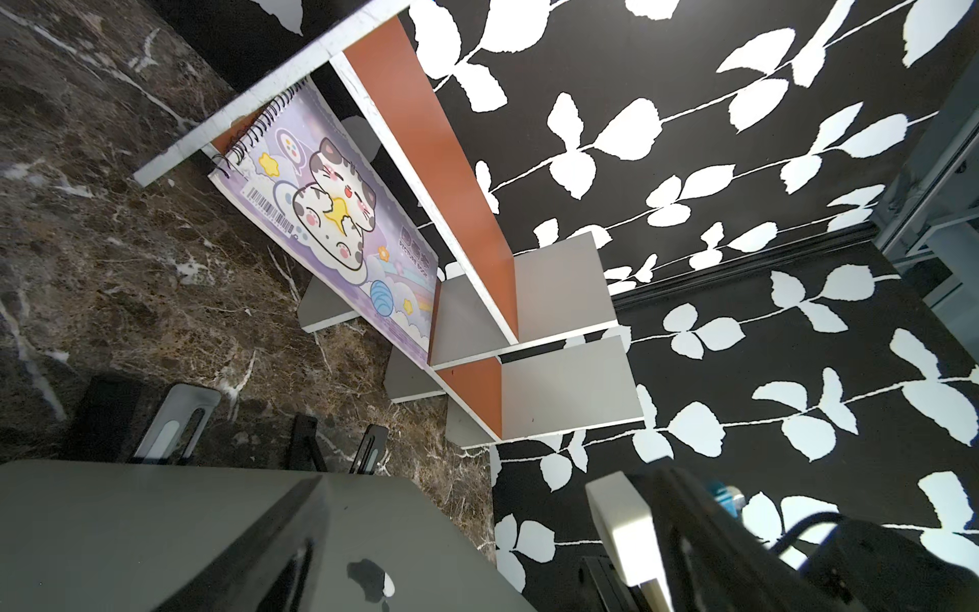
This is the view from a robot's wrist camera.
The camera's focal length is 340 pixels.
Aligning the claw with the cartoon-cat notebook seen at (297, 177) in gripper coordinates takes 17 centimeters left and 4 centimeters up.
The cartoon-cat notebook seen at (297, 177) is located 32 centimeters from the end effector's fingertips.
